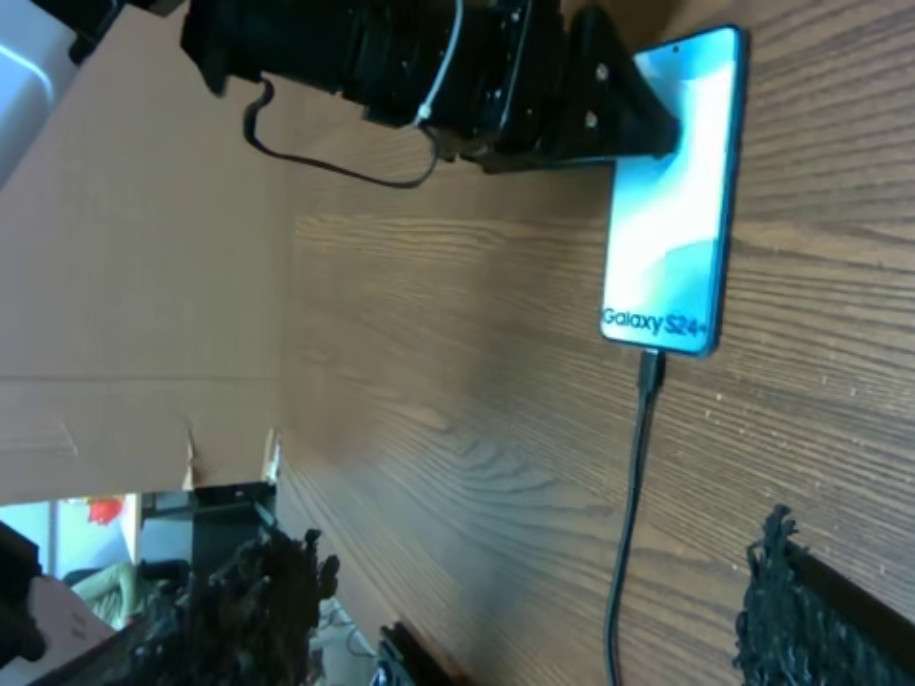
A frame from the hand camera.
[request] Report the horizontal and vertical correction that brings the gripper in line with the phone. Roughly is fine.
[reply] 67 millimeters right and 9 millimeters up.
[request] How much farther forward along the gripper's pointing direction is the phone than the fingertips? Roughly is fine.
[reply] Around 250 millimeters forward.
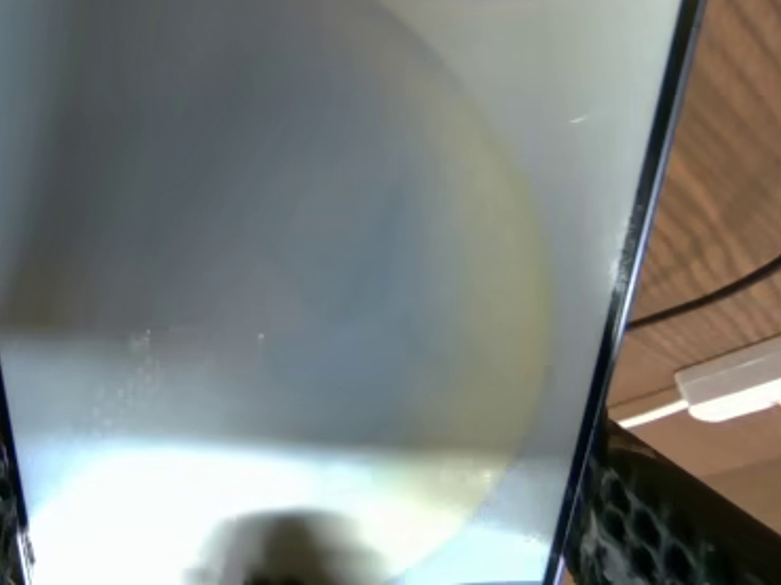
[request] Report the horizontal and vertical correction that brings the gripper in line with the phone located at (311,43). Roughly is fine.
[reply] 1 millimeter right and 57 millimeters up.
